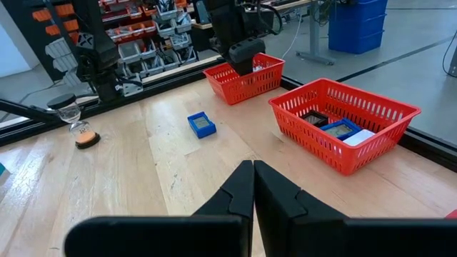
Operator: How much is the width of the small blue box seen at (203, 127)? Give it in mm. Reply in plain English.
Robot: Maybe 35 mm.
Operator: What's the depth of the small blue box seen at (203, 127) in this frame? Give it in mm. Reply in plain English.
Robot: Roughly 400 mm.
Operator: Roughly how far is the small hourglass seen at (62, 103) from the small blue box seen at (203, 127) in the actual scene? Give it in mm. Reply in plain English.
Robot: It's about 256 mm.
